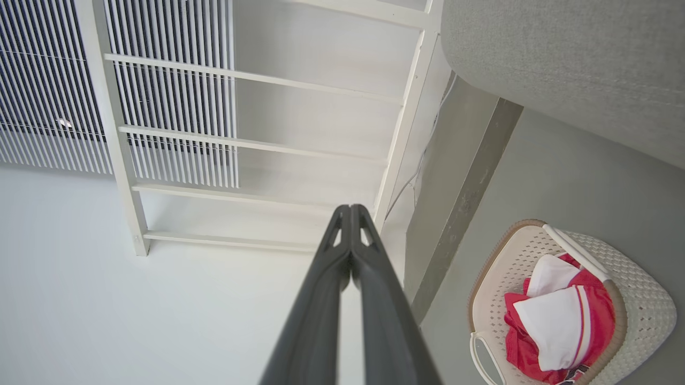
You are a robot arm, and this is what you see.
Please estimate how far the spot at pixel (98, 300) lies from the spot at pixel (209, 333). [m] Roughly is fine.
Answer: 0.41
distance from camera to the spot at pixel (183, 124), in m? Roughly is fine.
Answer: 0.78
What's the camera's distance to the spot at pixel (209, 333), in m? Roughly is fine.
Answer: 0.90
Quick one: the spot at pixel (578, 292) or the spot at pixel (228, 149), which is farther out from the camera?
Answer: spot at pixel (228, 149)
